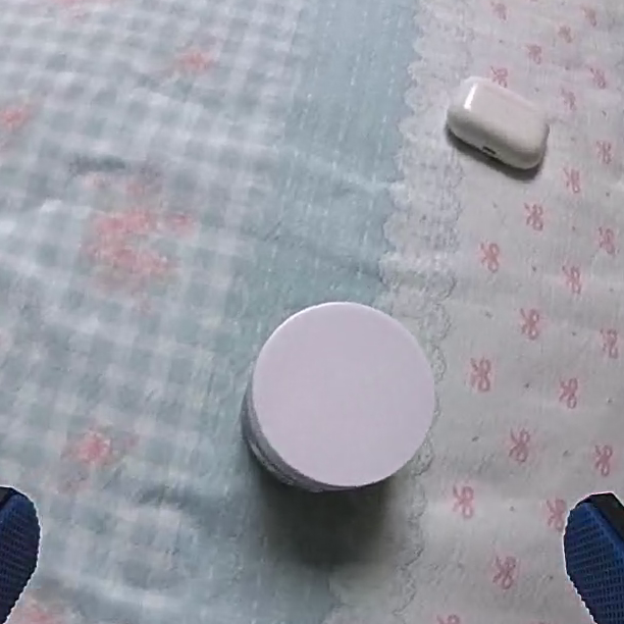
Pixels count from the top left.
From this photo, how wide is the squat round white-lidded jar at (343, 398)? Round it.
3 inches.
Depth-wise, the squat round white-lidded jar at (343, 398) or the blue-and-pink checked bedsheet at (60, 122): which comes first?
The squat round white-lidded jar.
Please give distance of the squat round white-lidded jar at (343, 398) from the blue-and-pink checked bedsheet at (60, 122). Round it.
8 inches.
